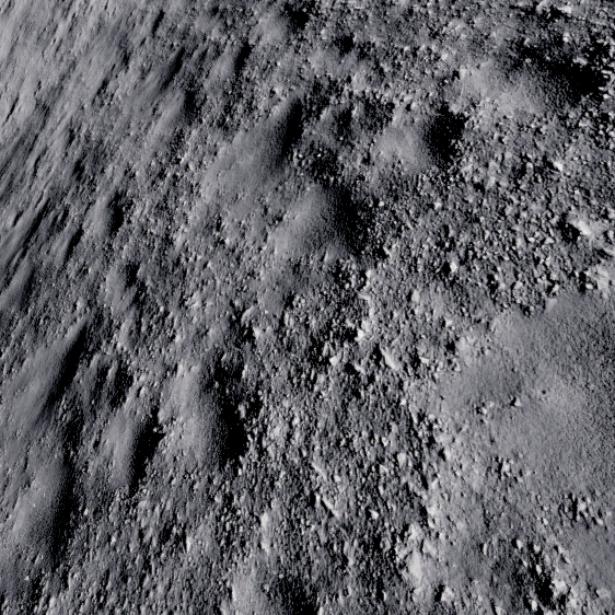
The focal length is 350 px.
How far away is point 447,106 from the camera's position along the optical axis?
3.30 m

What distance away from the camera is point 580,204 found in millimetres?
2431

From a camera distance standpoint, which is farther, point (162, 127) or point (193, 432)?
point (162, 127)

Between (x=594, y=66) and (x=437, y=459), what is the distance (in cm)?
334

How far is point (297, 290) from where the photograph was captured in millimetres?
3318

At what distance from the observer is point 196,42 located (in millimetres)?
6614

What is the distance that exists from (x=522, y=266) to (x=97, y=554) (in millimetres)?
4313

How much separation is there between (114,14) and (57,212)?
668cm

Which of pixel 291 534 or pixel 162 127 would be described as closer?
pixel 291 534

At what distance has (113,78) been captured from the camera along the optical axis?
789 cm

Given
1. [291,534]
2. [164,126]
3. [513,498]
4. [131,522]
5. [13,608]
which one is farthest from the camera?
[164,126]

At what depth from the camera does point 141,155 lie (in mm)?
5891

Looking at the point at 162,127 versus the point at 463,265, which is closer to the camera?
the point at 463,265

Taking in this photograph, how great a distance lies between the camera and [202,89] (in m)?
5.78

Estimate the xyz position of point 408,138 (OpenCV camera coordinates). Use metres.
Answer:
(1.00, -1.67, 3.38)

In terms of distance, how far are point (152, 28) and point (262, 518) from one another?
9977mm

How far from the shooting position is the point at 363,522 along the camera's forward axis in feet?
7.70

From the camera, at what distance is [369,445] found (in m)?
2.51

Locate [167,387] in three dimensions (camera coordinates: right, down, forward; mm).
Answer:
(-1423, 815, 3634)

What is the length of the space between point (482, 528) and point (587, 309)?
1.48 meters

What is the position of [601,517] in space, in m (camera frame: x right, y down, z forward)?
(1.53, 1.09, 1.84)

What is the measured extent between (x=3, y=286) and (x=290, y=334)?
646 centimetres

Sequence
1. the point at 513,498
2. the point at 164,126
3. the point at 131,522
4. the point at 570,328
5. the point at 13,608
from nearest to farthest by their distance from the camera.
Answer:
the point at 513,498 < the point at 570,328 < the point at 131,522 < the point at 13,608 < the point at 164,126
